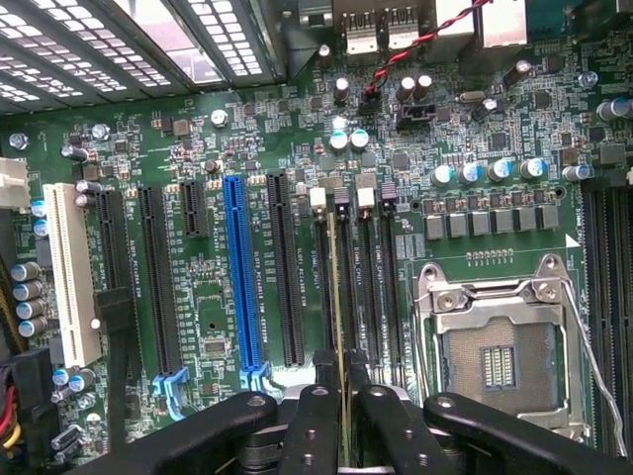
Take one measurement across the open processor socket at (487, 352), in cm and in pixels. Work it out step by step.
Real span: about 7.5 cm
Edges: (418, 358), (579, 346)
Span in pixels = sqrt((579 - 418)^2 + (358 - 346)^2) = 161 px
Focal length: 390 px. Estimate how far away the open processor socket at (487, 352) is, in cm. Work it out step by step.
Distance from the camera = focal length * real span / span in pixels = 390 * 7.5 / 161 = 18.2 cm
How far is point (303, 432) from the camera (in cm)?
8.3
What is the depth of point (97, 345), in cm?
18.9
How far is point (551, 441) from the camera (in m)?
0.08
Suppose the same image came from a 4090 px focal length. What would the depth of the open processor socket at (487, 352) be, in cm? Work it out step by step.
Distance from the camera = focal length * real span / span in pixels = 4090 * 7.5 / 161 = 190.5 cm
